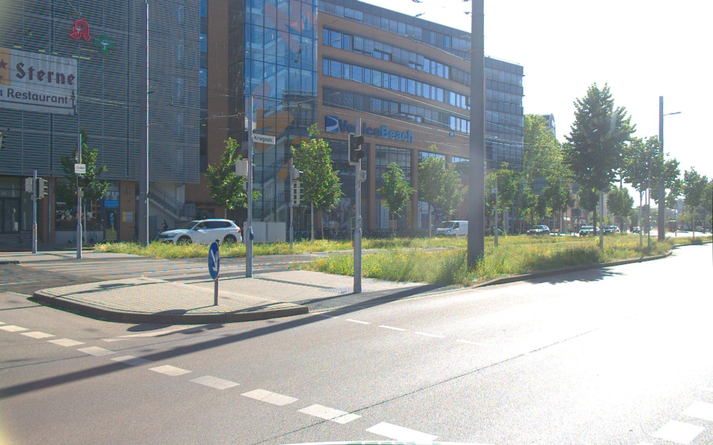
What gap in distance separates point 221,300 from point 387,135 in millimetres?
62310

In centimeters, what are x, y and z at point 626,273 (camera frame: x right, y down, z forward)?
(766, 152, 1740)

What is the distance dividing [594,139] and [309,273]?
515 inches

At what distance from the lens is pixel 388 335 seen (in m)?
8.03

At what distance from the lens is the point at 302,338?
25.4 ft

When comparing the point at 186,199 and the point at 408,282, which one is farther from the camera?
the point at 186,199

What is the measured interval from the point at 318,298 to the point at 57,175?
39191 millimetres

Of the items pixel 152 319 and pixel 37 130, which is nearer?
pixel 152 319

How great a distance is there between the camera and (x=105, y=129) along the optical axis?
45779 millimetres

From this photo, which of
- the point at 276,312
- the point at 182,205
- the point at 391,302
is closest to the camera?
the point at 276,312

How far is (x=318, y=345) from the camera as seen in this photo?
7.31 metres

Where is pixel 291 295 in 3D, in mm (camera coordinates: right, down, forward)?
(-1393, 1426, 11741)

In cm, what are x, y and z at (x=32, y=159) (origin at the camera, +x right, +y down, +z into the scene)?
(-2348, -402, 4274)

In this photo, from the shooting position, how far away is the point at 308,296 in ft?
37.8

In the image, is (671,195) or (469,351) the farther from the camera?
(671,195)

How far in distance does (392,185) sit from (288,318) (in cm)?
4974

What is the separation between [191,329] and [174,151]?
1702 inches

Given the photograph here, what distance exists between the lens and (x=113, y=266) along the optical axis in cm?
1993

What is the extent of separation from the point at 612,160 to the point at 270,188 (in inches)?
1603

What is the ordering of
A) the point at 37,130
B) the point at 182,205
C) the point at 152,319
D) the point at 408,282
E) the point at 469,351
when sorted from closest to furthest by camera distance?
the point at 469,351
the point at 152,319
the point at 408,282
the point at 37,130
the point at 182,205

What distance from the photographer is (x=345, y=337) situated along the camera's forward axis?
7.84 m

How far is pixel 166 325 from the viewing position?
868 cm

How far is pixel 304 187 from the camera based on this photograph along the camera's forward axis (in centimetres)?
3494
